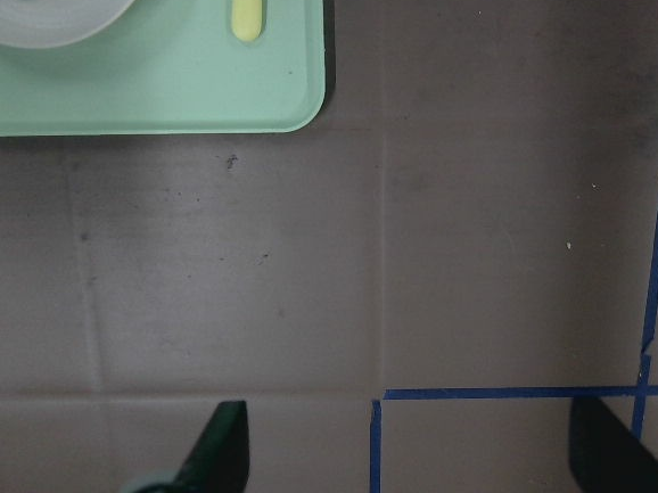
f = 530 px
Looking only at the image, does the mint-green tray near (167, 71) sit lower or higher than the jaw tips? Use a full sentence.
In the image, the mint-green tray near (167, 71) appears higher than the jaw tips.
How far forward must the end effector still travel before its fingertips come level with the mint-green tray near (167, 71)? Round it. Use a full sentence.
Counting only the direction the gripper points, the mint-green tray is ahead of the jaw tips by 26 centimetres.
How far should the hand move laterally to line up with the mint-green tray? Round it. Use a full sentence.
The TCP must translate sideways to align with the mint-green tray, by 17 centimetres left.
